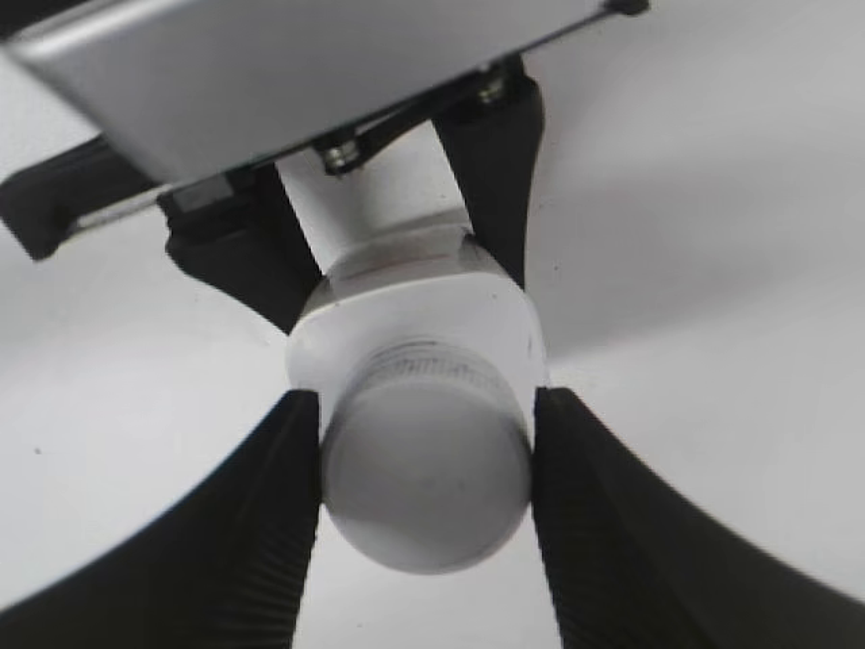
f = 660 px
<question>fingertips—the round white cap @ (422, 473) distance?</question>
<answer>Estimated at 8 mm.</answer>
